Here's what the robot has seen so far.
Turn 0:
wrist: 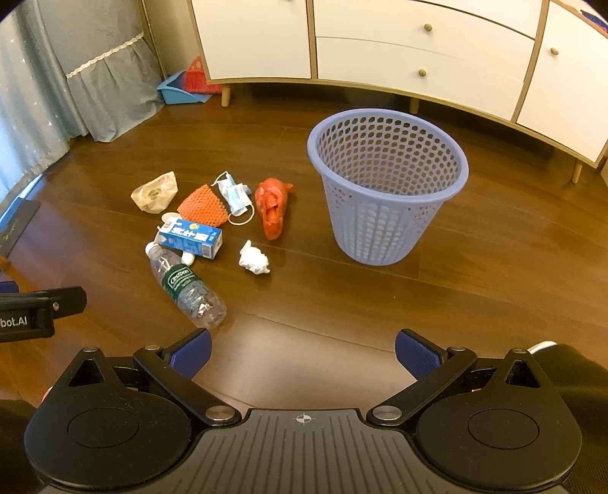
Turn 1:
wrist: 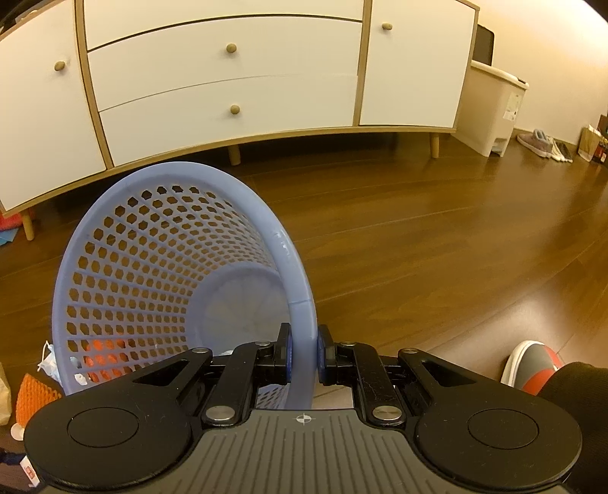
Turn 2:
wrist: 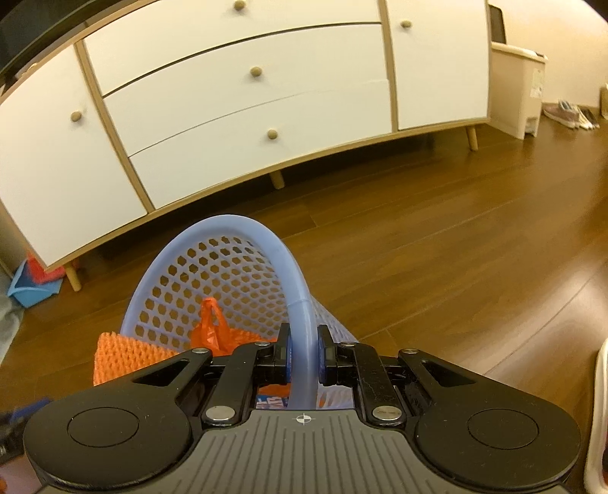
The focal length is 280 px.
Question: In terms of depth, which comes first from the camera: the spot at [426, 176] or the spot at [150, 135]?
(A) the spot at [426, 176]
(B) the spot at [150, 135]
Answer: B

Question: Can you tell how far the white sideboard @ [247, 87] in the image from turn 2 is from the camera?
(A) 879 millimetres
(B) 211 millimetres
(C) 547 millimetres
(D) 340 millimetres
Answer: C

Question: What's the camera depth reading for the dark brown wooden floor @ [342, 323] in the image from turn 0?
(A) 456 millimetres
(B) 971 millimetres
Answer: A

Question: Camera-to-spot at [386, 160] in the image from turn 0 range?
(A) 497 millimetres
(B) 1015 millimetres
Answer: A

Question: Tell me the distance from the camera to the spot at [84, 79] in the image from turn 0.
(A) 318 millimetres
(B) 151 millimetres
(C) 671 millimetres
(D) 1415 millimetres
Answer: C

